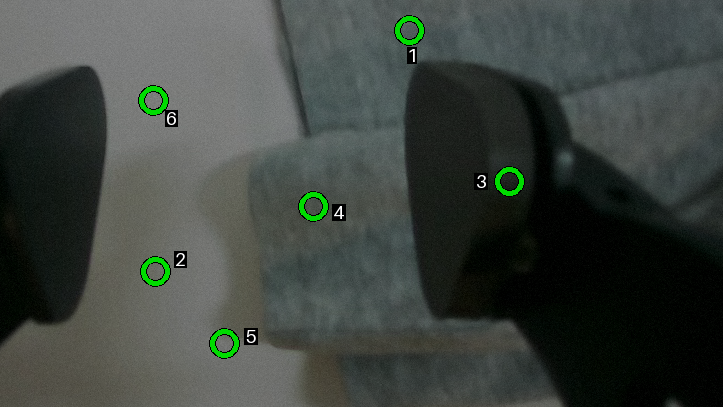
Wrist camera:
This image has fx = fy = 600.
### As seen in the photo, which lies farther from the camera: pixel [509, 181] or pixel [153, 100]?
pixel [153, 100]

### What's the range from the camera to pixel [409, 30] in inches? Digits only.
7.2

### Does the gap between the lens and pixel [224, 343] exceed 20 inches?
No.

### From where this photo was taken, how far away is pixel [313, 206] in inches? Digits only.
7.5

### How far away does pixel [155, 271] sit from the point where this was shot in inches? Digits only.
8.4

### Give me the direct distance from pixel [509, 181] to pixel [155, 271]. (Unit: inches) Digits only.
6.6

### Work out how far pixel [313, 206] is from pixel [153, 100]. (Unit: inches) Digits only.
2.7

